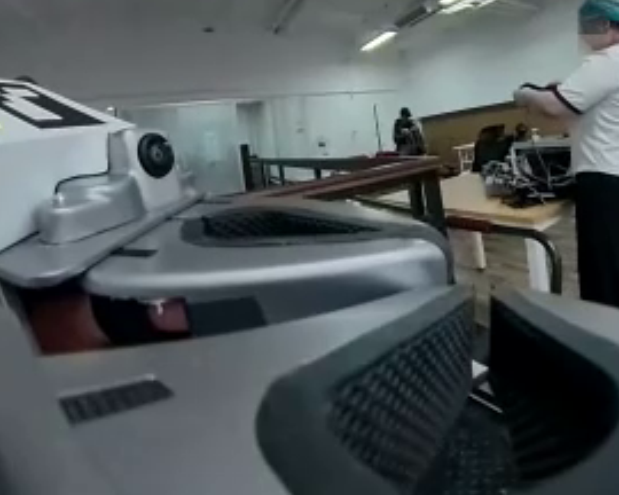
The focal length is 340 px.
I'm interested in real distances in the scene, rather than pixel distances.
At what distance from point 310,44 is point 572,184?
580.5 centimetres

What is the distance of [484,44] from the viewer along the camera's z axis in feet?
15.371

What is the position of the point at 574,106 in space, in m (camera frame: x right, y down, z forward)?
(0.817, -0.412, 0.815)

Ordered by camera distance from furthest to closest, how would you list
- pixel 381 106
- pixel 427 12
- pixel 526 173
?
pixel 381 106
pixel 427 12
pixel 526 173

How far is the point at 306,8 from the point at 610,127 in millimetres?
5675

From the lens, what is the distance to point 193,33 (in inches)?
226.76

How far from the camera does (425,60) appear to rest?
534.9cm

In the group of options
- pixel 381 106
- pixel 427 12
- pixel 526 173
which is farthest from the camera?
pixel 381 106

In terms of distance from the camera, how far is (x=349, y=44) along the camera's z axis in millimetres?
5582

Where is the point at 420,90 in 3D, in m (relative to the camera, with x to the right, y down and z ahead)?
(1.811, -2.719, 5.539)

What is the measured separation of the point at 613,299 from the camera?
3.283 feet

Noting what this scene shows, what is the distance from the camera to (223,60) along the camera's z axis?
600.0 cm

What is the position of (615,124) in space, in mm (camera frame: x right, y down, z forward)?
(960, -340, 771)

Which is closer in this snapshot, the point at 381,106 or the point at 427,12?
the point at 427,12

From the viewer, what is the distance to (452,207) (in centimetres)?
156.0

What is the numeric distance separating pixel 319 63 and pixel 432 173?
17.361 feet

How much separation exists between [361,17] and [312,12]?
34.93 inches

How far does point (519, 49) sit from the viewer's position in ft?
13.315

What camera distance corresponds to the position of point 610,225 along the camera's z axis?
0.910 meters

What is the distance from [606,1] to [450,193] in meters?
1.304

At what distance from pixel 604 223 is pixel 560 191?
280 millimetres

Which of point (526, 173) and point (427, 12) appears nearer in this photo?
point (526, 173)
